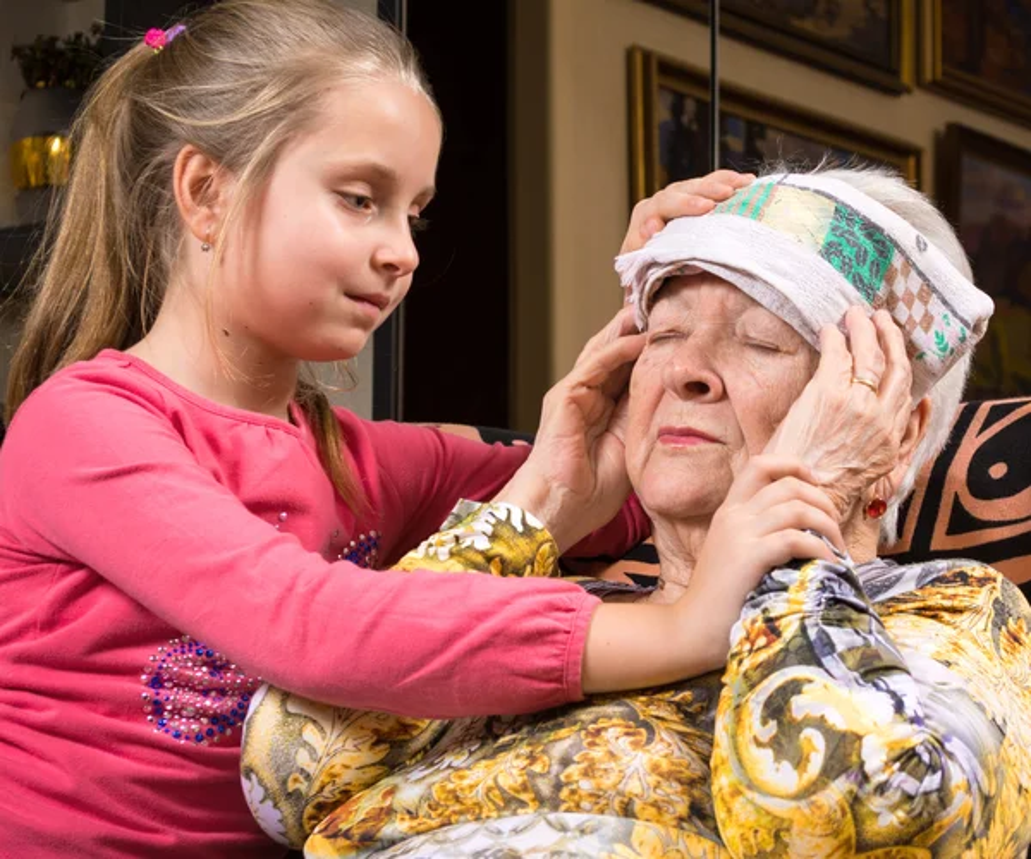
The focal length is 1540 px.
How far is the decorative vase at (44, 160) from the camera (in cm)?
321.7
